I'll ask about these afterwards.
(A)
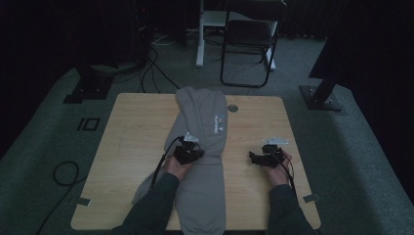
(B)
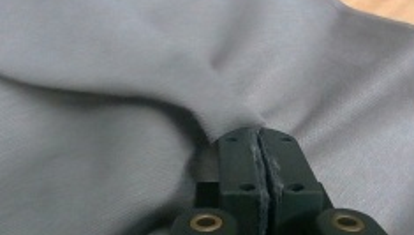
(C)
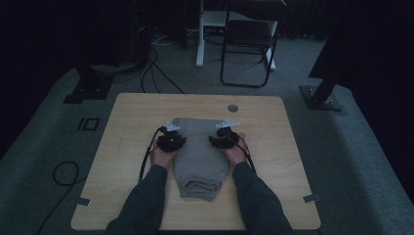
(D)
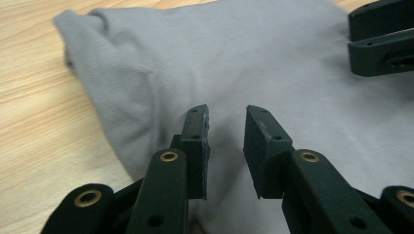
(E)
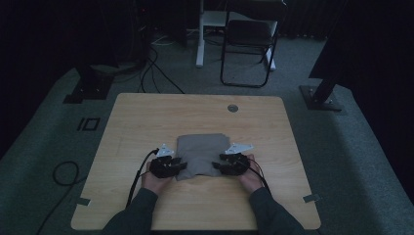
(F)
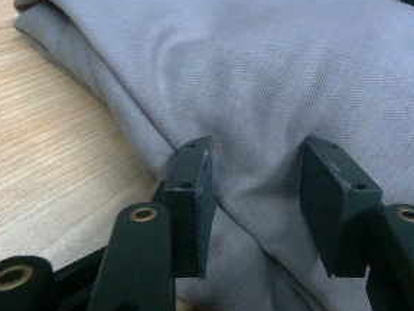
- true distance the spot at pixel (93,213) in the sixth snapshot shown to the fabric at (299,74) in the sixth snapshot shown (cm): 8.5
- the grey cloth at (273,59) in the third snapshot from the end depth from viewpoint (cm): 15.5
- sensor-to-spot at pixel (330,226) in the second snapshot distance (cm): 7.0
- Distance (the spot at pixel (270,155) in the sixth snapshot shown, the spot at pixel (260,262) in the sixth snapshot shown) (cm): 3.3
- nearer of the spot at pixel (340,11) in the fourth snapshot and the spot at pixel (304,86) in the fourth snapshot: spot at pixel (304,86) in the fourth snapshot
